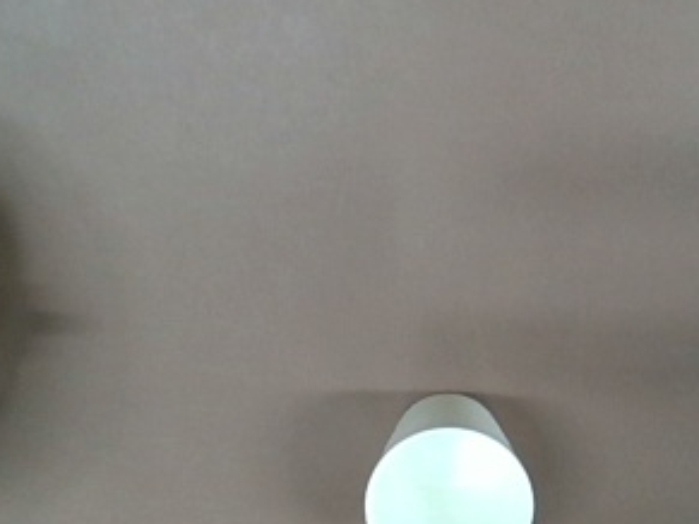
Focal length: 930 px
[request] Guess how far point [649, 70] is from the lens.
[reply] 45.7 centimetres
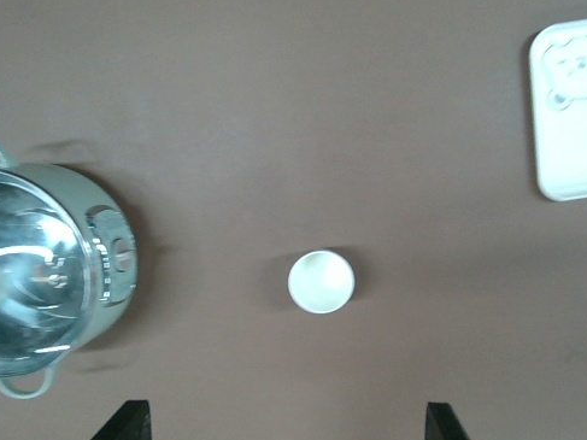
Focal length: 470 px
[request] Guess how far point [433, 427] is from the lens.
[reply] 13.4 centimetres
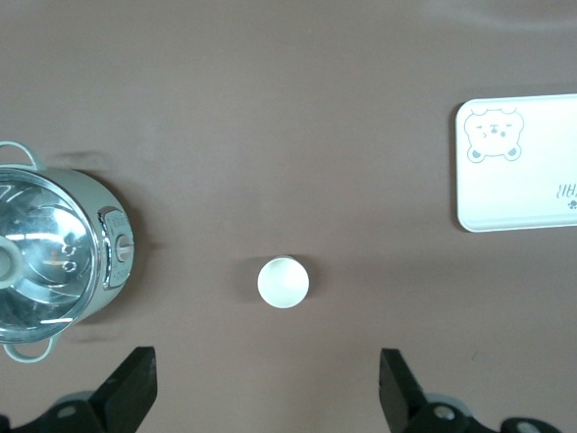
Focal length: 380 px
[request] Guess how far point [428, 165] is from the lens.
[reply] 64.2 centimetres
